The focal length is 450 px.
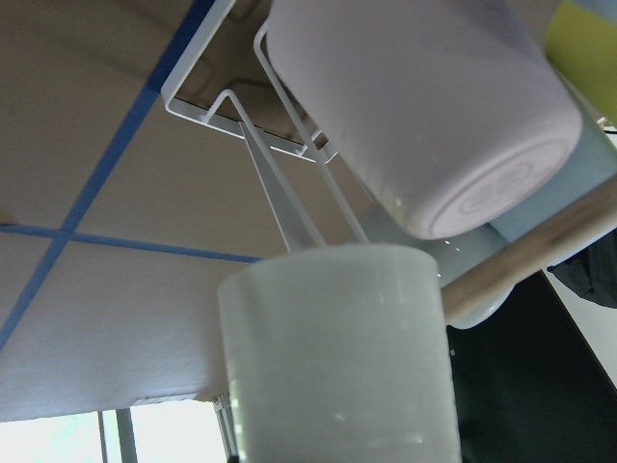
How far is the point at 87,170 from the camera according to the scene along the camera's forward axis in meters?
0.280

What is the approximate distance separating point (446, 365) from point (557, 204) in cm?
11.1

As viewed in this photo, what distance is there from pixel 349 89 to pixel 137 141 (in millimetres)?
190

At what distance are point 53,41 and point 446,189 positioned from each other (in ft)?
0.655

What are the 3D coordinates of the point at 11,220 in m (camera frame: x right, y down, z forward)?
(-0.196, -0.006, 0.292)

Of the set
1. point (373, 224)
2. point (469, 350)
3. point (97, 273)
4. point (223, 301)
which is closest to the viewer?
point (223, 301)

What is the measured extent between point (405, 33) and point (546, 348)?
0.542 m

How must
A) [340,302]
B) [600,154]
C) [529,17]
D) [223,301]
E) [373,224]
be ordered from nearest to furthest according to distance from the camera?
[340,302] < [223,301] < [600,154] < [373,224] < [529,17]

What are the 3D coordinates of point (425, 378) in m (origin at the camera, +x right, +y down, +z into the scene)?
(0.028, 0.036, 0.108)

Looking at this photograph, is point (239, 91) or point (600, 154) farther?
point (239, 91)

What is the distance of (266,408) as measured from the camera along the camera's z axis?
0.104 m

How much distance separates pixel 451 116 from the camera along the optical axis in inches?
4.23

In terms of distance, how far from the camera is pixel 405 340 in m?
0.107

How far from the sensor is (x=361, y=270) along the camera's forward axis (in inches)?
4.16

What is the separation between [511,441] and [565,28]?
543 mm

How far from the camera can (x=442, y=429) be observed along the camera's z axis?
4.26 inches

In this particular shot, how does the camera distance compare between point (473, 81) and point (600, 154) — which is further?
point (600, 154)

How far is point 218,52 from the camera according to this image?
0.241 m

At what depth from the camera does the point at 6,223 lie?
29.2cm

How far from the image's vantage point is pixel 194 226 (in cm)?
36.3

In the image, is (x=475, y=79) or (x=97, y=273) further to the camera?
(x=97, y=273)

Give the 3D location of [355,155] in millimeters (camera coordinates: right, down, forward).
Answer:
(14, -22, 133)

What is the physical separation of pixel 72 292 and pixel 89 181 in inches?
5.56
